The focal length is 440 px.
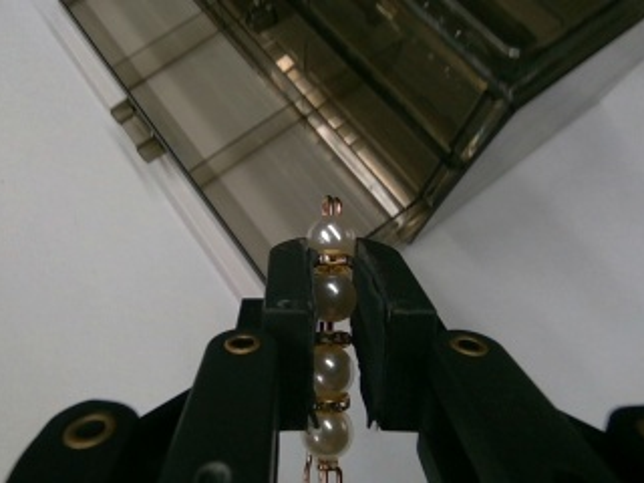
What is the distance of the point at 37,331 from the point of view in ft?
0.596

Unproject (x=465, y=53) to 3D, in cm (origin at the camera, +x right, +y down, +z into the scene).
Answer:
(3.5, -4.6, 10.9)

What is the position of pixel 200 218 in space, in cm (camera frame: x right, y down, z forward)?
(-5.8, -1.1, 20.2)

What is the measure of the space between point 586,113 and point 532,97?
15.0 centimetres

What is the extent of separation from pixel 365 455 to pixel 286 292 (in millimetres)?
127

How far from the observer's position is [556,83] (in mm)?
113

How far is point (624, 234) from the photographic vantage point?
0.696 feet

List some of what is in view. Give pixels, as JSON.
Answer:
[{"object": "pearl strand", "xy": [329, 292]}]

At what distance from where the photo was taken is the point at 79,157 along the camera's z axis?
209 mm

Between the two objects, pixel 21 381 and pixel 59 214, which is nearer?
pixel 21 381

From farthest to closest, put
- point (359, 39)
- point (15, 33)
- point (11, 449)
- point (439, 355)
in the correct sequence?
point (15, 33) > point (11, 449) > point (359, 39) > point (439, 355)

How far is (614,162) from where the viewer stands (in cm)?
22.3

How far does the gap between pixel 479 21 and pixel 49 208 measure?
7.72 inches

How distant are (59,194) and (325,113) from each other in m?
0.136

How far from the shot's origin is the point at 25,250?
193 millimetres

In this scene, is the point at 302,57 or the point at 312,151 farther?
the point at 312,151

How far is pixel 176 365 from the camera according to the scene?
0.593 feet

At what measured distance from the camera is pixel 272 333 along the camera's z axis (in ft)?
0.231
